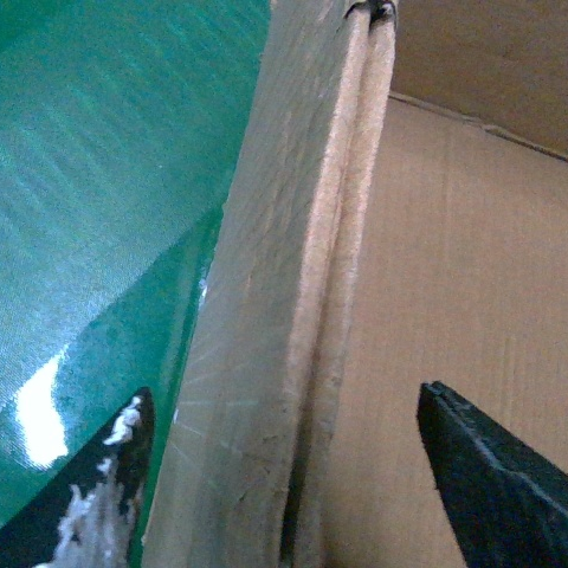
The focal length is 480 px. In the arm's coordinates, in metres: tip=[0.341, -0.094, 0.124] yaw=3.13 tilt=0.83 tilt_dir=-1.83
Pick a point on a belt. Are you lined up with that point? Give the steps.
Belt: at (38, 178)
Spot straight below the gripper: (291, 402)
Error right in the image: about -0.088 m
Error up in the image: about 0.134 m
Image right, in the arm's axes = (cos(yaw), sin(yaw)) = (cos(3.13), sin(3.13)) = (-1.000, 0.012)
Image up, in the arm's axes = (-sin(yaw), cos(yaw)) = (-0.012, -1.000)
Move = error right * image right + error up * image up = -0.088 * (-1.000, 0.012) + 0.134 * (-0.012, -1.000) = (0.086, -0.135) m
Goal = tip + move = (0.341, -0.094) + (0.086, -0.135) = (0.427, -0.229) m
Distance to move = sqrt(0.086^2 + (-0.135)^2) = 0.160 m
Lined up (within 0.02 m)? 0.160 >= 0.02, so no
